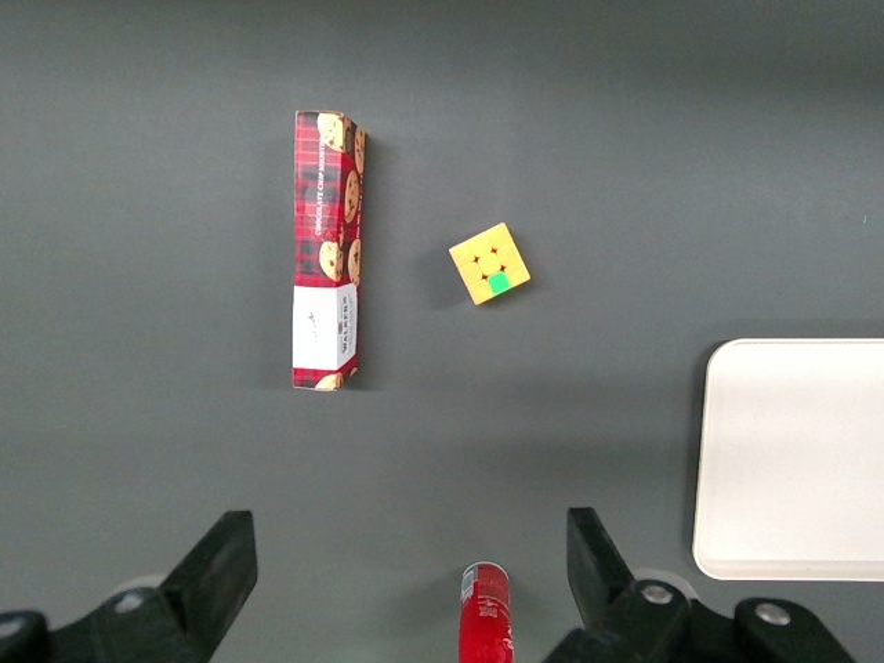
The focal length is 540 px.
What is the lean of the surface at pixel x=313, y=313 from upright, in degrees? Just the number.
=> 88
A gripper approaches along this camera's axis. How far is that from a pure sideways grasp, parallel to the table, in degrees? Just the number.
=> 82
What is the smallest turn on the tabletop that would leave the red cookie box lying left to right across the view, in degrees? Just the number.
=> 86
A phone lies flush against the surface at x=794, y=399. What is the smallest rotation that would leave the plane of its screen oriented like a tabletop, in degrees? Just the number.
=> 2
